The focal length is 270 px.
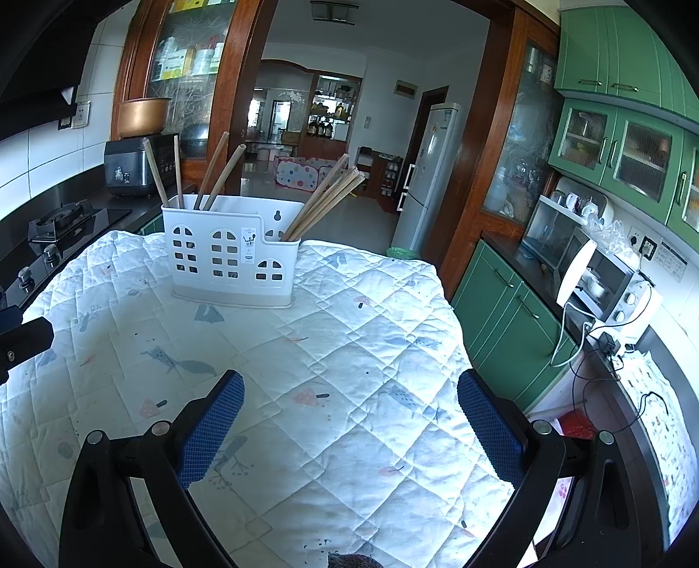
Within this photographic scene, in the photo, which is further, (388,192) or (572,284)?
(388,192)

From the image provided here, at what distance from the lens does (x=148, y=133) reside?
625mm

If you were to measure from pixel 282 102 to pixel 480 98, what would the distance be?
426.8 cm

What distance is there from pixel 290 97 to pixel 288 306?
5.041 meters

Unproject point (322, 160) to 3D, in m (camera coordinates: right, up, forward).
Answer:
(-0.429, 2.266, 4.024)

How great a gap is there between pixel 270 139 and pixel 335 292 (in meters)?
4.989

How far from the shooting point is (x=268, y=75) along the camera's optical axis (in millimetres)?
3449

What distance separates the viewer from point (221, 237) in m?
0.305

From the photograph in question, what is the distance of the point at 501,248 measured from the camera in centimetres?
106.0

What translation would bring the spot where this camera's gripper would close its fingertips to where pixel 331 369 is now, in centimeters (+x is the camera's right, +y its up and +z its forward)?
(-2.1, -5.0, 18.6)

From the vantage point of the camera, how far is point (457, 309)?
135.5cm

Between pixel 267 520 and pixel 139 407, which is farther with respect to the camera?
pixel 139 407

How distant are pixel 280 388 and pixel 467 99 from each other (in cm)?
310.8

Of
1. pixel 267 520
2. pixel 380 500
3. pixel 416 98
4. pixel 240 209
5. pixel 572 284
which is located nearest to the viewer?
pixel 267 520

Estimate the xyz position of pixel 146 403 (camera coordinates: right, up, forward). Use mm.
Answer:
(-213, -112, 209)

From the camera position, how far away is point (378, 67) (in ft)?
10.210

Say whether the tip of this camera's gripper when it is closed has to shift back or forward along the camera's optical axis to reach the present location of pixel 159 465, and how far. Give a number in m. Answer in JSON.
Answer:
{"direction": "back", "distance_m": 0.082}

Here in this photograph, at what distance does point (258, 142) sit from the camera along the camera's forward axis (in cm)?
421.9

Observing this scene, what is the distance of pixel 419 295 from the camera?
47.5cm

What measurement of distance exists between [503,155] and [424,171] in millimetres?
916

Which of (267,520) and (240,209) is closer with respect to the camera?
(267,520)

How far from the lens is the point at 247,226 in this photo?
0.302m

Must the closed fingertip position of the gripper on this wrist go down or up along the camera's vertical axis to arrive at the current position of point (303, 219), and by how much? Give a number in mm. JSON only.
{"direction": "up", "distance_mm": 130}

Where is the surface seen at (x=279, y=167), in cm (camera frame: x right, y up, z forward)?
(-101.8, 192.8, 356.2)

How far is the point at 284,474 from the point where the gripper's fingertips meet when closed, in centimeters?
15.3

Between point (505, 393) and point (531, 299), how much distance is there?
38.3 cm

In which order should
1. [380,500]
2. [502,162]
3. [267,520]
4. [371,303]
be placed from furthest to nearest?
[502,162]
[371,303]
[380,500]
[267,520]
